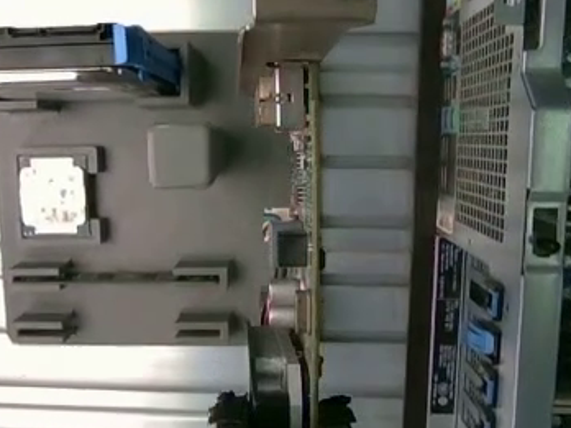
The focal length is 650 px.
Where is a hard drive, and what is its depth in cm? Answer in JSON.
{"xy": [28, 54], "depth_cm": 27.9}
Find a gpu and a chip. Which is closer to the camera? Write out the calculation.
Gpu: pixel (299, 253), depth ≈ 15.5 cm
Chip: pixel (54, 189), depth ≈ 42.3 cm
Comparison: 15.5 < 42.3
Answer: gpu
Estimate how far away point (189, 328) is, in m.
0.431
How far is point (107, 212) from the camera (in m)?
0.438
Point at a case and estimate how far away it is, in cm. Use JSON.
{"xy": [511, 72], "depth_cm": 27.7}
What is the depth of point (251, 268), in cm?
43.8
